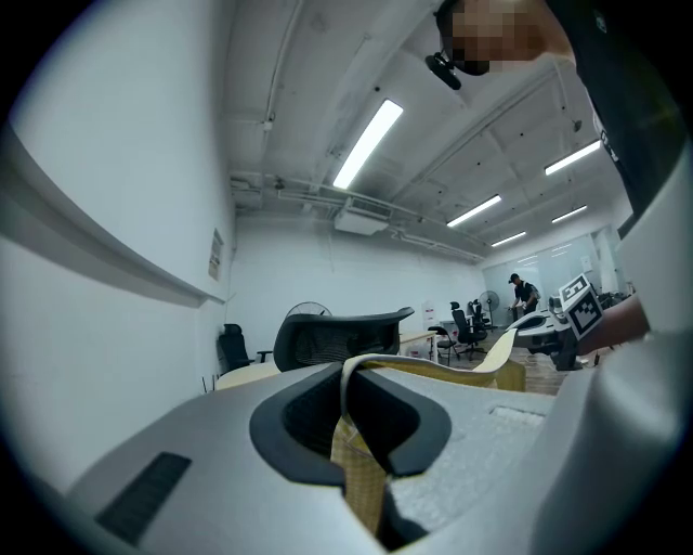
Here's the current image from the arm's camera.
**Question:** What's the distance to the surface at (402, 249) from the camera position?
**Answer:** Roughly 413.7 centimeters from the viewpoint.

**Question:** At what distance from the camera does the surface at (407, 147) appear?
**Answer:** Depth: 209.5 centimeters.

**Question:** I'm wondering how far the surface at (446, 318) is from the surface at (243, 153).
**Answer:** Best guess: 575.9 centimeters.

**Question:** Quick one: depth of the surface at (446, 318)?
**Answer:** 433.4 centimeters, roughly.

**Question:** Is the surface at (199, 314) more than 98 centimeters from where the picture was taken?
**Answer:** Yes.

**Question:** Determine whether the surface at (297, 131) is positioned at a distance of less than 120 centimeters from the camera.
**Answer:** No.

